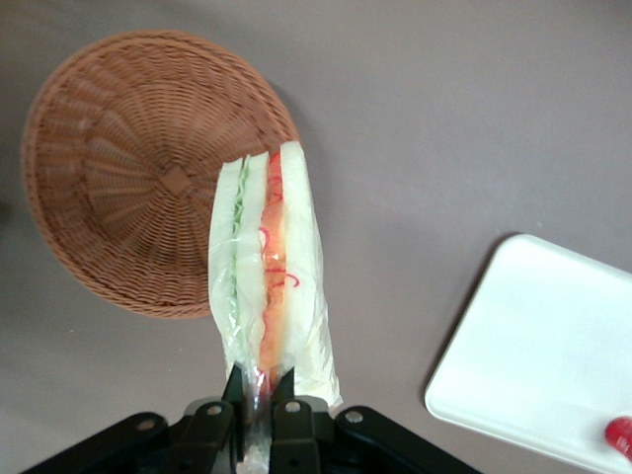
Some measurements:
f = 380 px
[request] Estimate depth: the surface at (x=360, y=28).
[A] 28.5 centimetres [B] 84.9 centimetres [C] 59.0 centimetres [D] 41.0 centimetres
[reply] D
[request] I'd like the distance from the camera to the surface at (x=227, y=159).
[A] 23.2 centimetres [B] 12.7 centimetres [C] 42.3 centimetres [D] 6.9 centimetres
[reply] C
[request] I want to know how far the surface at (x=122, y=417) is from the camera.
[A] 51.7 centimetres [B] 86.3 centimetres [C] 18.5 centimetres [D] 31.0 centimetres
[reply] A
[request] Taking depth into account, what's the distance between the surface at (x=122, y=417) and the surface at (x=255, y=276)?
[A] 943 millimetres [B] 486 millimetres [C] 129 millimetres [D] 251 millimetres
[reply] B
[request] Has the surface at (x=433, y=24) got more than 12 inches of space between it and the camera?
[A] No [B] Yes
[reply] B
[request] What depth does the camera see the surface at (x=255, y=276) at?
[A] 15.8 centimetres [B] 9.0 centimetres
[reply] A
